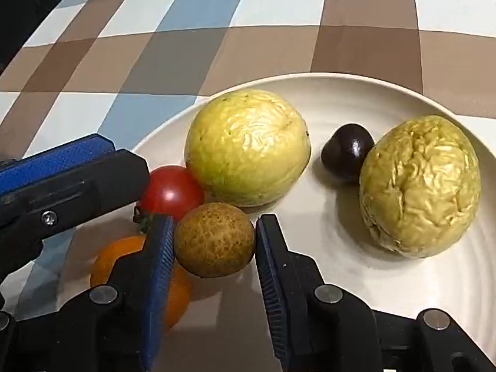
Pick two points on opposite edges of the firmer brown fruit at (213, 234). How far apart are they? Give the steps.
Real size: about 2.5 cm
Endpoints: (212, 202), (215, 278)
Apparent size = sqrt((215 - 212)^2 + (278 - 202)^2) = 76 px
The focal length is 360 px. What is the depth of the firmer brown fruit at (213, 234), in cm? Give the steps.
Distance from the camera = focal length * real size / apparent size = 360 * 2.5 / 76 = 11.8 cm
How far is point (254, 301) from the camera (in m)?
0.139
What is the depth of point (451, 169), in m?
0.097
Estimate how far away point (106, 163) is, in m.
0.122
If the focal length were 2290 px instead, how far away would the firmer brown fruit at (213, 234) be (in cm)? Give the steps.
Distance from the camera = focal length * real size / apparent size = 2290 * 2.5 / 76 = 75.3 cm
